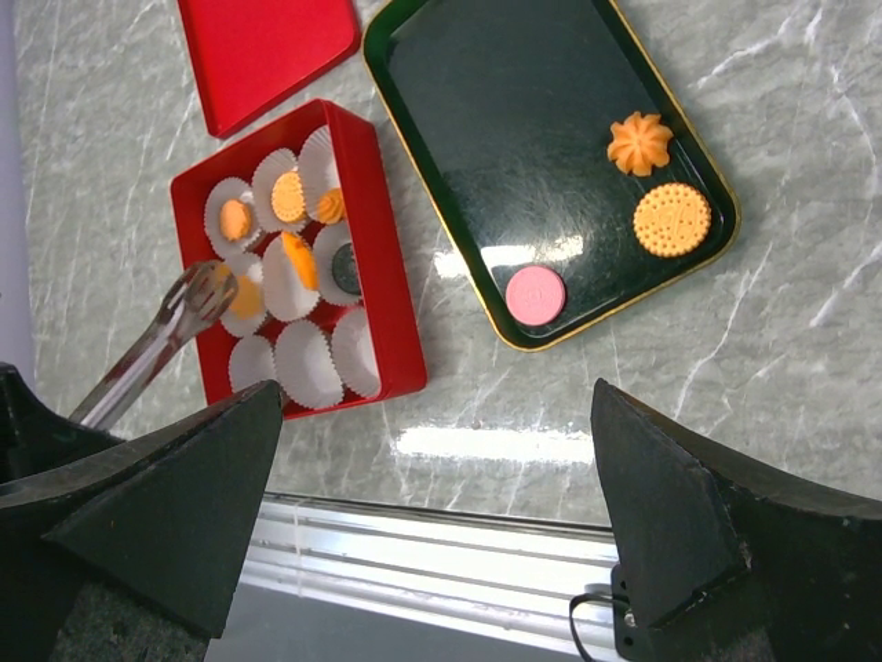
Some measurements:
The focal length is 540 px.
When the gripper slides sideways to push the round orange cookie at pixel x=670, y=219, which side of the gripper trails, right or left, from the camera's view?
Left
To move the view from the pink cookie at pixel x=535, y=295 over to the round orange cookie at pixel x=670, y=219, should the frame pan right or left?
Right
